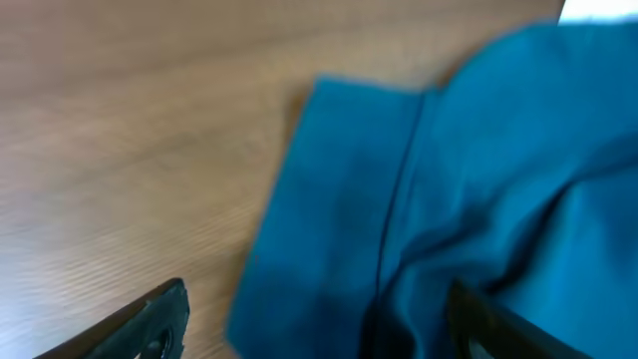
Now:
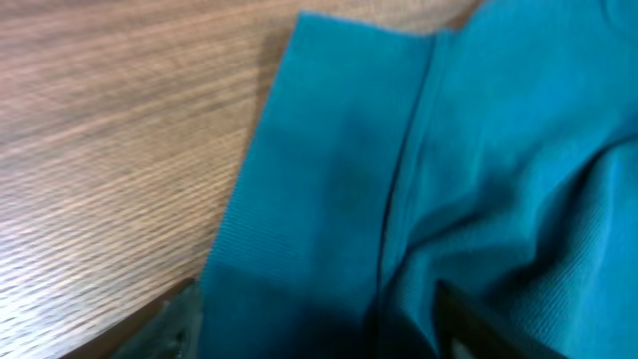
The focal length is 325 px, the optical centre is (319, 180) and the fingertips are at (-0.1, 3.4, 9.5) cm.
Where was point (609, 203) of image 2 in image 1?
[569, 229]
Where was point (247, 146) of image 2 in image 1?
[275, 178]
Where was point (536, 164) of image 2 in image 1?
[509, 195]
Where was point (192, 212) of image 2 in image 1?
[232, 229]
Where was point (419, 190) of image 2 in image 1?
[409, 217]
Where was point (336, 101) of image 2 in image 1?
[344, 143]
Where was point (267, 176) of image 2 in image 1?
[290, 201]
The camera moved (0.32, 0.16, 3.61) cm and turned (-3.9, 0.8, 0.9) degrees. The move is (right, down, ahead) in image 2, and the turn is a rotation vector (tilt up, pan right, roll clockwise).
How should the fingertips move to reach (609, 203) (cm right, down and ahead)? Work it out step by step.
Same point in image 1: (569, 229)
Lens distortion: small
Without the rotation = (569, 229) rotated by (3.9, -0.8, -0.9) degrees = (561, 202)
Shift in x = 561 - 609 = -48 px
Pixels from centre = 561 - 319 = 242 px
Depth = (focal length × move right - pixels from centre × move ahead) / shift = (325 × 0.32 - 242 × 3.61) / (-48) = (104 - 873.62) / (-48) = -769.62 / (-48) = 16.0 cm
Right of the camera ≈ 14.5 cm
Down from the camera ≈ 1.2 cm
From the fingertips = (right, down, depth) - fingertips = (14.5, 1.2, 16.0) - (-0.1, 3.4, 9.5) = (14.6, -2.2, 6.5) cm
Is that point where the fingertips would close? no
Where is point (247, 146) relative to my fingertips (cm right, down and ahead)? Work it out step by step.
Same point in image 1: (275, 178)
Lens distortion: small
Without the rotation = (275, 178) rotated by (3.9, -0.8, -0.9) degrees = (270, 157)
Shift in x = 270 - 247 = 23 px
Pixels from centre = 270 - 319 = -49 px
Depth = (focal length × move right - pixels from centre × move ahead) / shift = (325 × 0.32 - (-49) × 3.61) / 23 = (104 - (-176.89)) / 23 = 280.89 / 23 = 12.2 cm
Right of the camera = (x - centre x) × depth / focal length = (247 - 319) × 12.2 / 325 = -2.7 cm
Down from the camera = (y - centre y) × depth / focal length = (146 - 180) × 12.2 / 325 = -1.3 cm
From the fingertips = (right, down, depth) - fingertips = (-2.7, -1.3, 12.2) - (-0.1, 3.4, 9.5) = (-2.6, -4.7, 2.7) cm
Is that point where the fingertips would close? no
